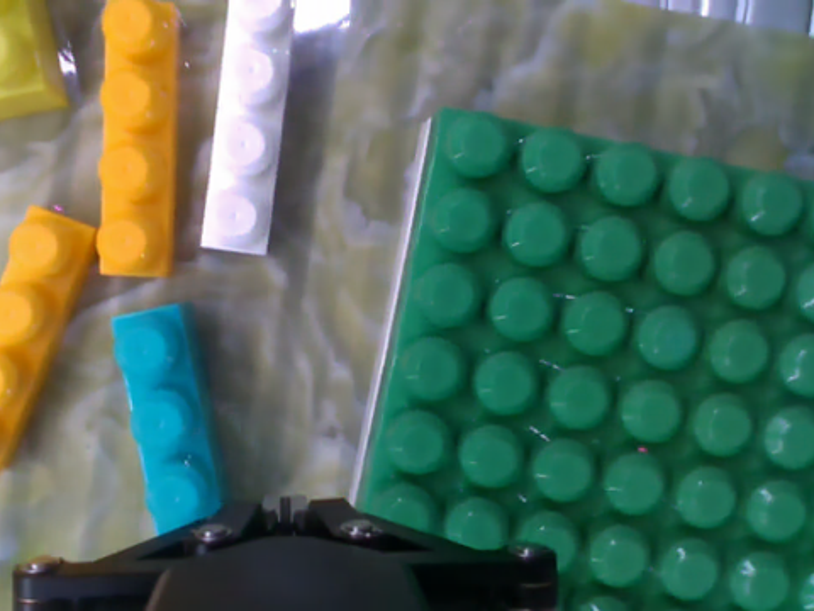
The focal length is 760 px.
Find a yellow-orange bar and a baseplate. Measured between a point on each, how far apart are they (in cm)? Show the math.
Yellow-orange bar: pixel (138, 95), depth ≈ 33.6 cm
Baseplate: pixel (606, 397), depth ≈ 32.4 cm
Gap across the image ≈ 23.9 cm
Depth gap = 33.6 − 32.4 = 1.2 cm
Distance = √(gap across the image² + depth gap²) = √(23.9² + 1.2²) = 23.9 cm
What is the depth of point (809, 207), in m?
0.327
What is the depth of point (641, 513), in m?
0.328
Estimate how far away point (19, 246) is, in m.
0.337
